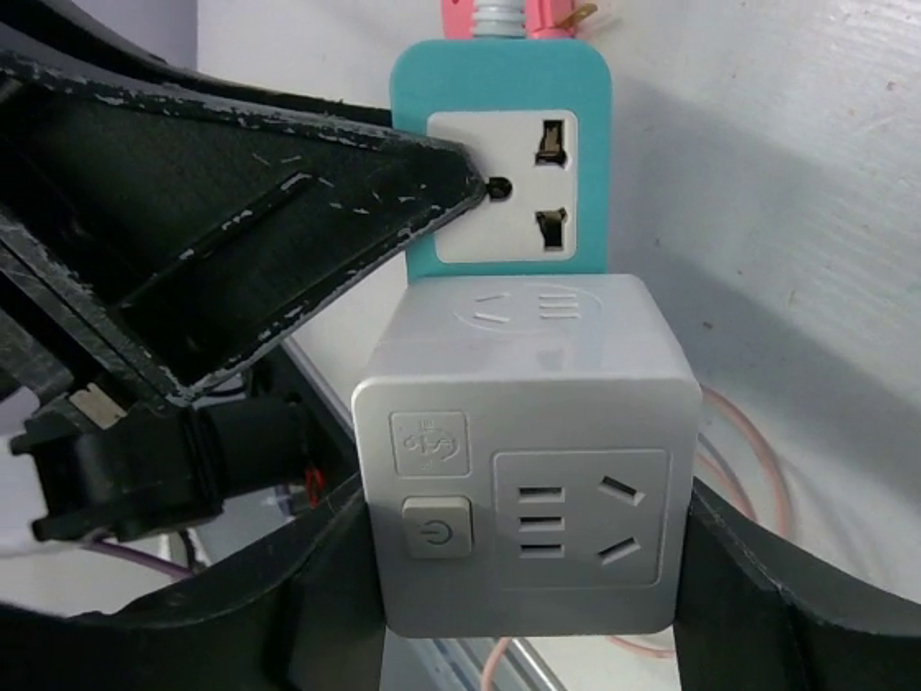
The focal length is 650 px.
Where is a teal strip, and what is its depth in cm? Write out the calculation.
Position in the image: (494, 74)
Edges: (498, 40), (510, 272)
Size in the image = sqrt((510 - 498)**2 + (272 - 40)**2) = 232 px
Actual size ~ 4.9 cm
Depth = focal length * actual size / size in the image = 650 * 4.9 / 232 = 13.7 cm
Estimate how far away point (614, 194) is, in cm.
22.6
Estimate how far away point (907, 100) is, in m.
0.16
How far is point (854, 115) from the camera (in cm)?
16.5
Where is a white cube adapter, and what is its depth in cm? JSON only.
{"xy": [526, 462], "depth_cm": 10.8}
